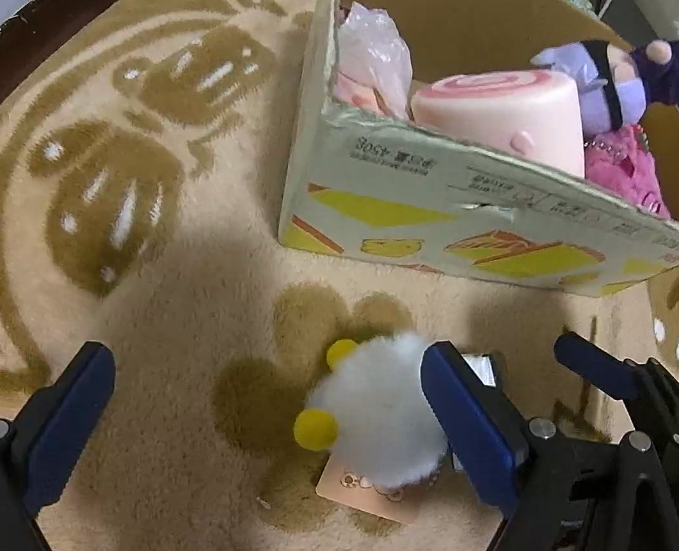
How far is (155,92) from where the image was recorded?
207 millimetres

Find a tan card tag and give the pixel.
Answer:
[367, 496]

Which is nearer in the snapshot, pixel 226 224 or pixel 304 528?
pixel 304 528

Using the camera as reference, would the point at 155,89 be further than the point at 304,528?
Yes

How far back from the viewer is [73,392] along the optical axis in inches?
2.98

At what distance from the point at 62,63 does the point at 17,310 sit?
7.33 inches

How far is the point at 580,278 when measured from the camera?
0.686 ft

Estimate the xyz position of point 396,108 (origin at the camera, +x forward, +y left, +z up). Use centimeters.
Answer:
(16.5, -2.8, 7.4)

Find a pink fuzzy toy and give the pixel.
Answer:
[620, 167]

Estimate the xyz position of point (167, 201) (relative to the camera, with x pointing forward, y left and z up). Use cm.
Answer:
(18.7, 8.8, 3.8)

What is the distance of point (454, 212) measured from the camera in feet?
0.465

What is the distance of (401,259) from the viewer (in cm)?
19.5

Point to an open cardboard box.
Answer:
(402, 208)

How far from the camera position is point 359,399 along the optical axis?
139 mm

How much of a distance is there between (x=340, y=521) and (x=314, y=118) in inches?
6.57

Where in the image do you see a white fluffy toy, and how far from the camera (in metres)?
(379,409), 0.137 metres

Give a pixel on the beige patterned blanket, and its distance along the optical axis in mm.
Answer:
(17, 176), 166 mm

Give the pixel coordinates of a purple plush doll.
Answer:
(620,80)

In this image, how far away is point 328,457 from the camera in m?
0.166

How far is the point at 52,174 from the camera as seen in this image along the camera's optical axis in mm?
173

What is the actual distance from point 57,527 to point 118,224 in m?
0.158

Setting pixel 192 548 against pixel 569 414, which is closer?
pixel 192 548

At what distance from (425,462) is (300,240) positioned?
0.366 ft
